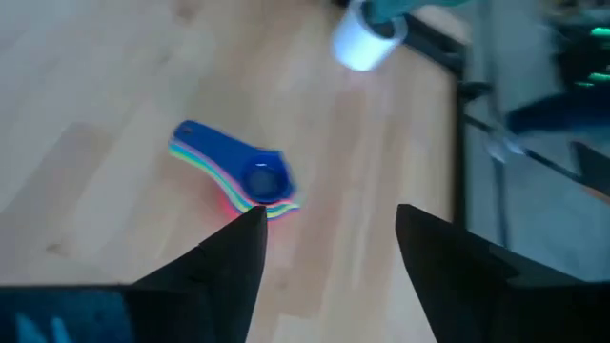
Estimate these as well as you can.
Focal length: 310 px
Relative to the camera, the surface at (77, 199) sits at a depth of twelve inches.
Along the camera's viewing axis, the surface at (78, 259) is eleven inches out.
The 3D distance between the surface at (47, 125) and the surface at (329, 300) comes to fourteen inches.
Between the surface at (294, 290) and the surface at (461, 303), the distance is twelve inches.
